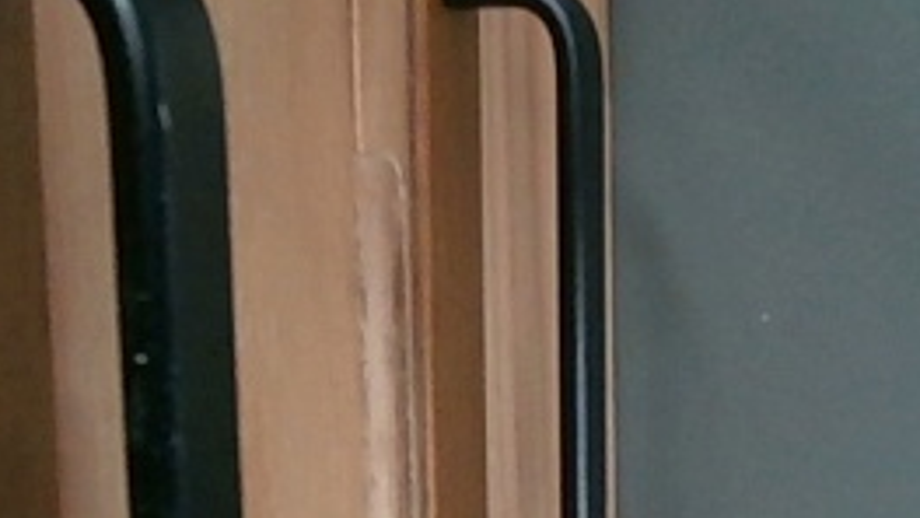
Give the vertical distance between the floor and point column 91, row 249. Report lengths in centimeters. 25.6 cm
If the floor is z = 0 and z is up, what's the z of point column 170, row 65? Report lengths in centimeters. 27.4 cm
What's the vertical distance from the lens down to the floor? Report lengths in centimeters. 39.2 cm
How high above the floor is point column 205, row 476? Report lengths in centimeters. 27.4 cm
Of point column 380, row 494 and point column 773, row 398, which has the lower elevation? point column 773, row 398
